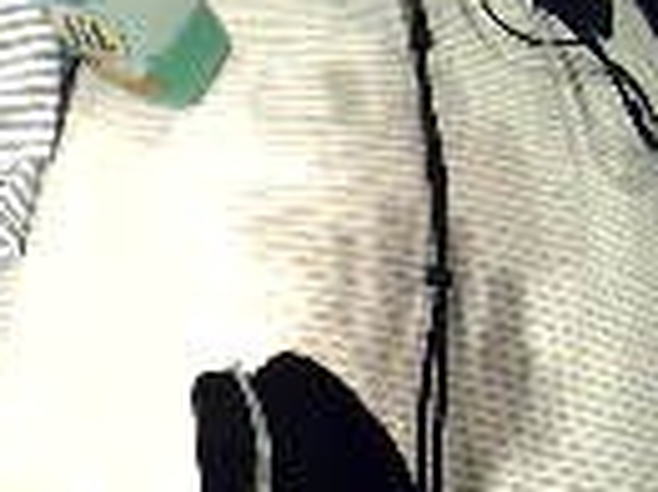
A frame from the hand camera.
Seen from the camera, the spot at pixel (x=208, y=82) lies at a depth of 21.7 centimeters.
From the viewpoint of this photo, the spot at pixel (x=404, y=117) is 21.4 centimeters away.
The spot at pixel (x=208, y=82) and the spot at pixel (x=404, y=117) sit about 10.4 centimeters from each other.
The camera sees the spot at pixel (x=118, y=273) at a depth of 19.6 centimeters.
